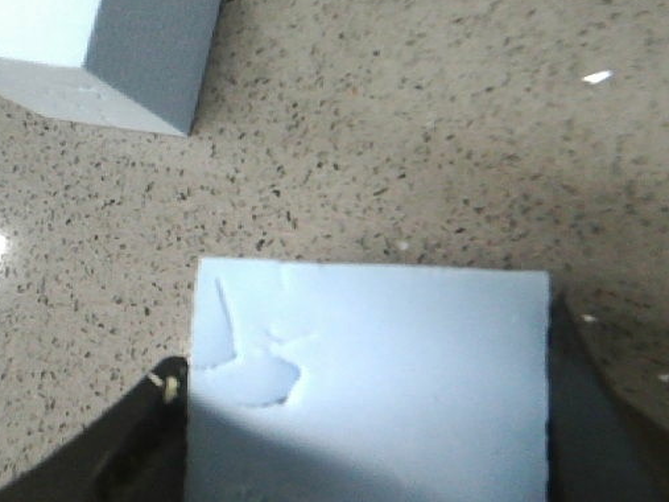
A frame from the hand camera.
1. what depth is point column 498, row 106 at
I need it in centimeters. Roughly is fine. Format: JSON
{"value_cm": 20}
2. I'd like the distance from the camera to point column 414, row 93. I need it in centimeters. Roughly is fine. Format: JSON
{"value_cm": 21}
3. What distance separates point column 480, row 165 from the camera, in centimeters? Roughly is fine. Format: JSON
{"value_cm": 20}
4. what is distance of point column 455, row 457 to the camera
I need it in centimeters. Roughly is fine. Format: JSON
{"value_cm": 11}
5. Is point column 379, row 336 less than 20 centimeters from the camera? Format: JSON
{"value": true}
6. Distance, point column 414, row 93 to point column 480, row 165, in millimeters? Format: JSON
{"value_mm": 33}
